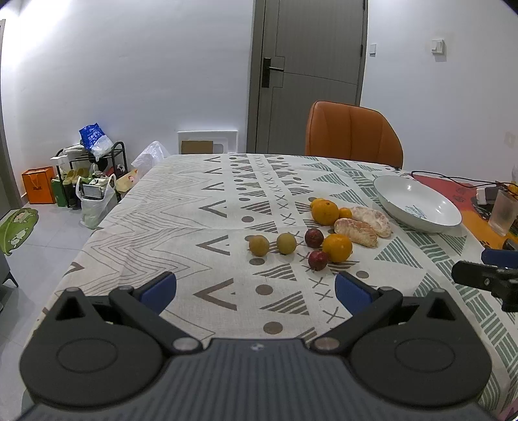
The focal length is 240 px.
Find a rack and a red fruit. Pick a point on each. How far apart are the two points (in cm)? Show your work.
Rack: at (117, 148), depth ≈ 165.9 cm
Red fruit: at (317, 260), depth ≈ 27.6 cm
Offset across the image ≈ 133.9 cm
Depth offset = 165.9 - 27.6 = 138.3 cm
Total distance = √(offset across the image² + depth offset²) = √(133.9² + 138.3²) = 192.5 cm
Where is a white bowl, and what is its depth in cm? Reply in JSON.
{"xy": [414, 203], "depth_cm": 45.3}
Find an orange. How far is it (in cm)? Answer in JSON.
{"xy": [337, 246], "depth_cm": 28.3}
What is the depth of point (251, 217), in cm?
37.6
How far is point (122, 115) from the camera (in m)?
1.567
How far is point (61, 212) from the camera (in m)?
1.641
